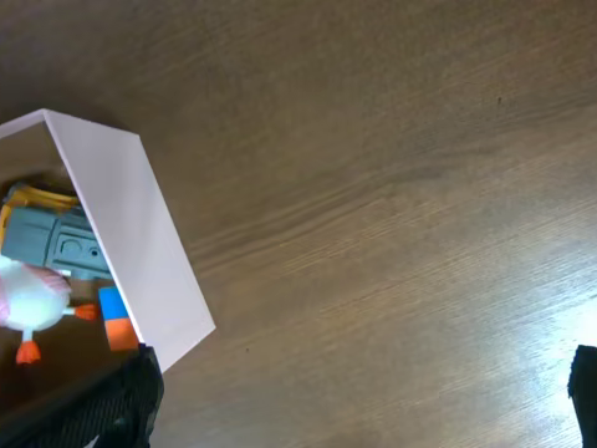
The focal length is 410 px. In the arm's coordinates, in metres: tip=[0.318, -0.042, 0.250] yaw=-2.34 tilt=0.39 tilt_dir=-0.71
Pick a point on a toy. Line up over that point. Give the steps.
Toy: at (51, 240)
Going straight down, the gripper lands at: (364, 252)
Error right in the picture ≈ -0.223 m
Error up in the picture ≈ 0.013 m
Picture right, in the arm's axes = (cos(yaw), sin(yaw)) = (cos(-2.34), sin(-2.34)) = (-0.696, -0.718)
Picture up, in the arm's axes = (-sin(yaw), cos(yaw)) = (0.718, -0.696)
Move = error right × picture right + error up × picture up = -0.223 × (-0.696, -0.718) + 0.013 × (0.718, -0.696) = (0.165, 0.151) m
Goal = tip + move = (0.318, -0.042) + (0.165, 0.151) = (0.483, 0.109) m
Distance to move = √(0.165² + 0.151²) = 0.224 m
Lined up before moving (within 0.02 m)? 0.224 ≥ 0.02, so no
